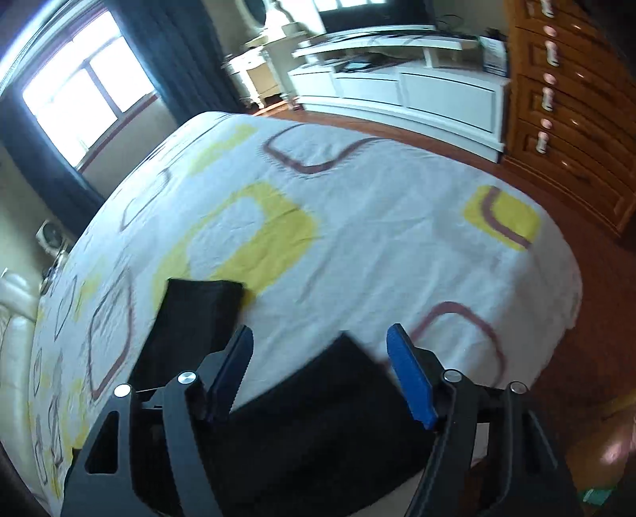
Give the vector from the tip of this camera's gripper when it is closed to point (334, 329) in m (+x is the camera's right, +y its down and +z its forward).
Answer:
(0.009, 0.013, 0.067)

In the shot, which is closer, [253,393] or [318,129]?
[253,393]

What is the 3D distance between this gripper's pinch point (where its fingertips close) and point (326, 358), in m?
0.064

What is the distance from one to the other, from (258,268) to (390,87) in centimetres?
121.3

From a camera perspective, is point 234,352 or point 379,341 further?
point 379,341

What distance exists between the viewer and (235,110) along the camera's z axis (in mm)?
2381

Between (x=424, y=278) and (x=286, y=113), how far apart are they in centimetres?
206.1

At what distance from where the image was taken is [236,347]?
0.306 ft

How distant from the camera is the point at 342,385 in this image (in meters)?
0.167

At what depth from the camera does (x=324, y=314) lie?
0.207 meters

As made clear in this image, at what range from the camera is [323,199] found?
11.32 inches

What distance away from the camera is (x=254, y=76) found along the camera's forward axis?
1.777m

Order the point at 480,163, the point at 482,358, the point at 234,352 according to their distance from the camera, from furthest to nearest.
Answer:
the point at 480,163 > the point at 482,358 > the point at 234,352

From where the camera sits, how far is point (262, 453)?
0.490 feet

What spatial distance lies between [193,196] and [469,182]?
1.501 ft

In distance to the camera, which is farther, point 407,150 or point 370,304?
point 407,150

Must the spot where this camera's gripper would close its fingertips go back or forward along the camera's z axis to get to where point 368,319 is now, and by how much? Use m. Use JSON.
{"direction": "forward", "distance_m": 0.064}

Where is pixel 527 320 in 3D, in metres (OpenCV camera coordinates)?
(0.168, 0.042, 0.143)

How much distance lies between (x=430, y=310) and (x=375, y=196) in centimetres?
14.7

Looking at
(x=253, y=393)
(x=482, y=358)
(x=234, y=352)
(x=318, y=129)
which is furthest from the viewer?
(x=318, y=129)

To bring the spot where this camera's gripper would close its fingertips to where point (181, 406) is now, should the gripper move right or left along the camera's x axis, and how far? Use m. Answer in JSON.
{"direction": "left", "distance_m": 0.043}

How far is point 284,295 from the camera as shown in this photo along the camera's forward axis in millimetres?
229

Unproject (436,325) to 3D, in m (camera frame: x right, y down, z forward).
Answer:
(0.090, 0.044, 0.172)

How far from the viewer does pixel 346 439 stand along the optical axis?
0.142 meters

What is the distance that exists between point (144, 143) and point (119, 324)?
9.679 ft

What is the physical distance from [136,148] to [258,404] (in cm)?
321.4

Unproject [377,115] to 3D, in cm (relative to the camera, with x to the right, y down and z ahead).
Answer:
(31.8, -87.4, 117.0)
